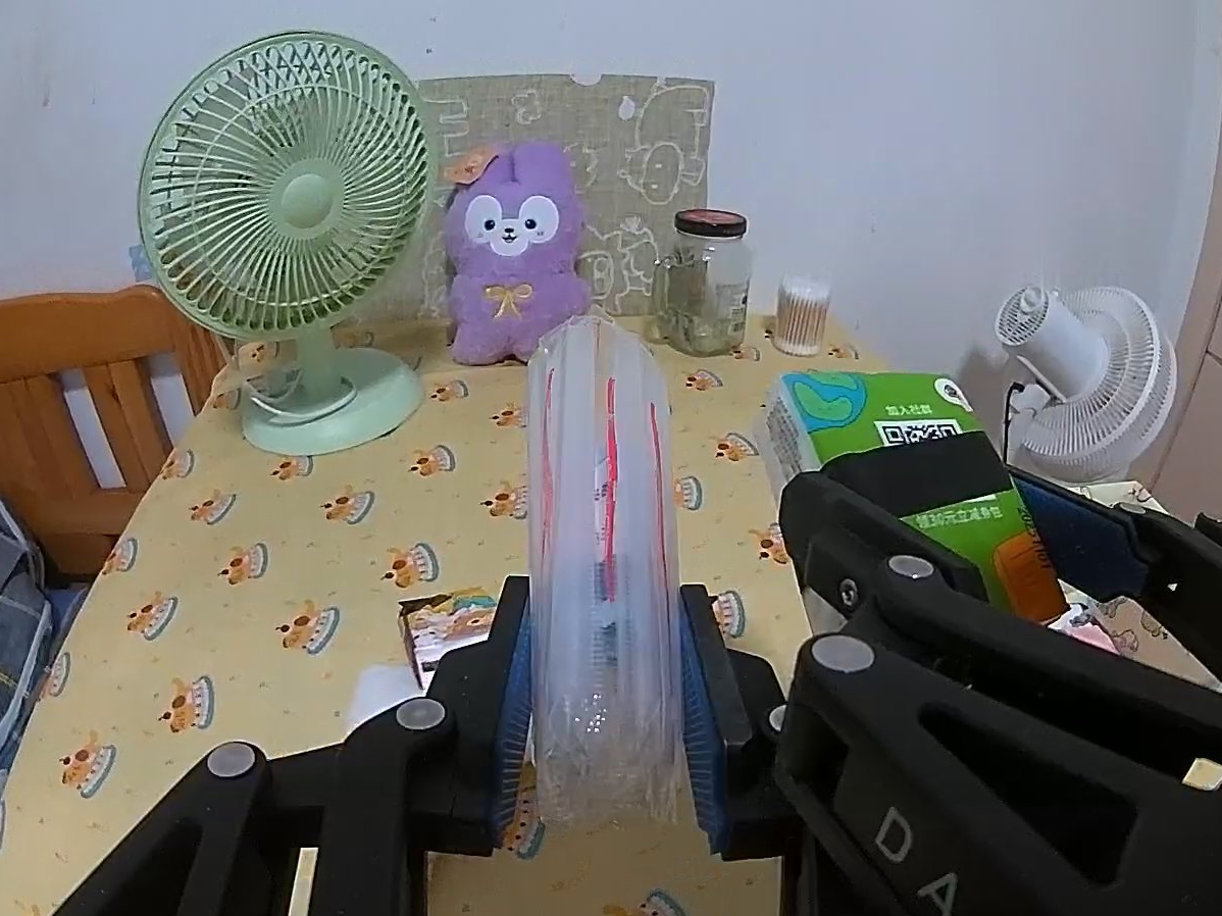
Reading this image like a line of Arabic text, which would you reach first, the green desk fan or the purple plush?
The purple plush
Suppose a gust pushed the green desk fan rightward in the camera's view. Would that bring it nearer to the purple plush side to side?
Yes
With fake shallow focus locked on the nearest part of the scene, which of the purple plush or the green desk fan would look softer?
The purple plush
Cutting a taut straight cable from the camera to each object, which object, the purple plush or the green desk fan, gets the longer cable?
The purple plush
